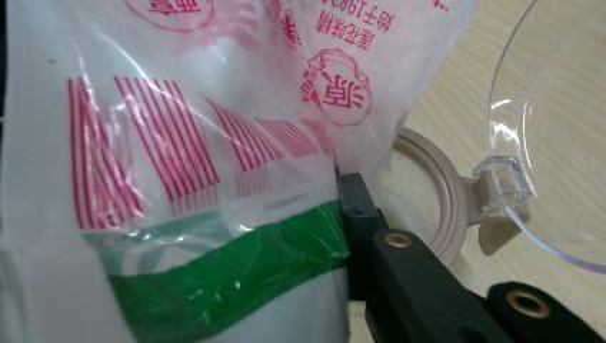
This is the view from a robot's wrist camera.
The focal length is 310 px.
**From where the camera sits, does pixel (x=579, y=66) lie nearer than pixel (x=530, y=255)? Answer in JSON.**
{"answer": false}

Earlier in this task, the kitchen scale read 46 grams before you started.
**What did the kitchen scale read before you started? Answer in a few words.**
46 grams

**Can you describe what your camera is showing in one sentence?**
A black gripper is next to a printed plastic bag, with an open clear container on a light wooden surface behind them.

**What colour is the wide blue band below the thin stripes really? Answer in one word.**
Green

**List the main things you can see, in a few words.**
Plastic bag, black gripper, open clear container, wooden surface

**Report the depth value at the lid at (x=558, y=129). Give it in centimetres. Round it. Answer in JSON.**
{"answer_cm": 23}

